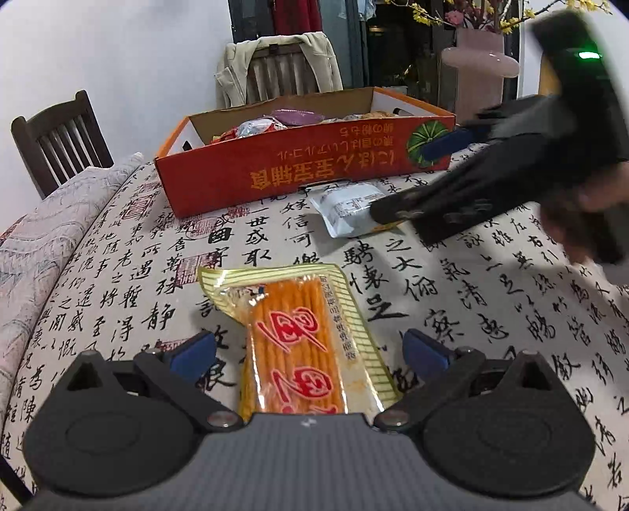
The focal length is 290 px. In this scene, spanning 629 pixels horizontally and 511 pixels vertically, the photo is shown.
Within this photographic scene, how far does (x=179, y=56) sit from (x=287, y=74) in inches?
29.78

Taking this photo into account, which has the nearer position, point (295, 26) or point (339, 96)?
point (339, 96)

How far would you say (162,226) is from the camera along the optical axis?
27.8 cm

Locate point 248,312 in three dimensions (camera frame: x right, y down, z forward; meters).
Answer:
(-0.033, 0.027, 0.152)

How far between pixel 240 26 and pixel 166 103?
62.5 cm

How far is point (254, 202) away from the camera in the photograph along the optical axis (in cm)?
29.1

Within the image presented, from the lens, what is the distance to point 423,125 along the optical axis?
274 mm

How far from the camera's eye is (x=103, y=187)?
1.159 ft

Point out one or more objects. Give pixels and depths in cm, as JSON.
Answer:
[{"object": "orange snack pack", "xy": [297, 342], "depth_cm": 13.6}, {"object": "tablecloth", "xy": [491, 314], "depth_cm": 15.9}]

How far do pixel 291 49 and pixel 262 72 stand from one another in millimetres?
157

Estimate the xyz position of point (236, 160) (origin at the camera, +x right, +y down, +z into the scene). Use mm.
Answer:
(-69, -93, 256)

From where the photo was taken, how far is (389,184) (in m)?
0.296

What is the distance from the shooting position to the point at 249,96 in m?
1.061

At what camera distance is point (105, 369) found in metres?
0.070

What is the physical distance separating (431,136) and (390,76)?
3548mm

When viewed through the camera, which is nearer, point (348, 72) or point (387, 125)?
point (387, 125)

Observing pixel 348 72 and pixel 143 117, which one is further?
pixel 348 72

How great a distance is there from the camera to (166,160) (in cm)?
23.8
